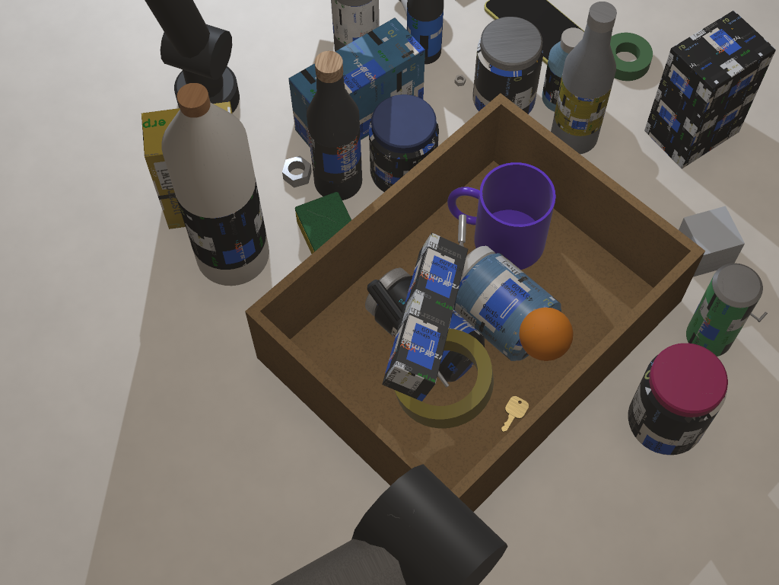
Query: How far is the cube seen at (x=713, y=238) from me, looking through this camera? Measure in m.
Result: roughly 1.3 m
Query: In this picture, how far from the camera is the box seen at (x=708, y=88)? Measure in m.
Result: roughly 1.3 m
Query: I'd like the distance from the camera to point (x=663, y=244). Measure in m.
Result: roughly 1.3 m
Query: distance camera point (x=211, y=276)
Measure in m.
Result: roughly 1.4 m
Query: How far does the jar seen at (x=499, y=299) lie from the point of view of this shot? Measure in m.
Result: roughly 1.3 m
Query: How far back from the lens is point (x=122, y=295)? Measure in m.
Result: roughly 1.4 m
